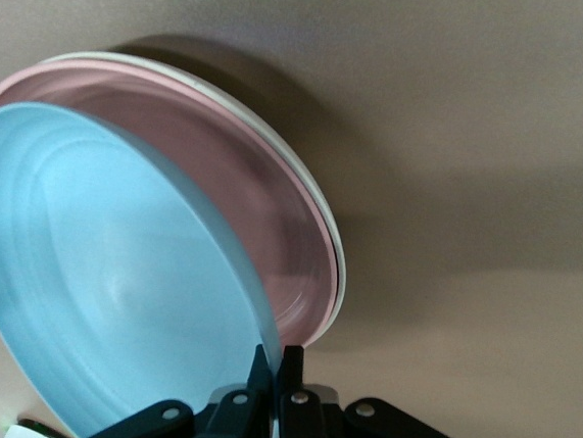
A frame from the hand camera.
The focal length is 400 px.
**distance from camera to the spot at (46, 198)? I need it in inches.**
about 7.1 in

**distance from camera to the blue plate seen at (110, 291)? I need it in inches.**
about 7.8 in

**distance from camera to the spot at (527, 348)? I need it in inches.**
about 8.2 in

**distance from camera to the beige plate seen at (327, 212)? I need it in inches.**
about 5.9 in

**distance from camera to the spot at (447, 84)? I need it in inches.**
about 5.7 in

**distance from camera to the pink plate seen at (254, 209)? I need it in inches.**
about 7.0 in

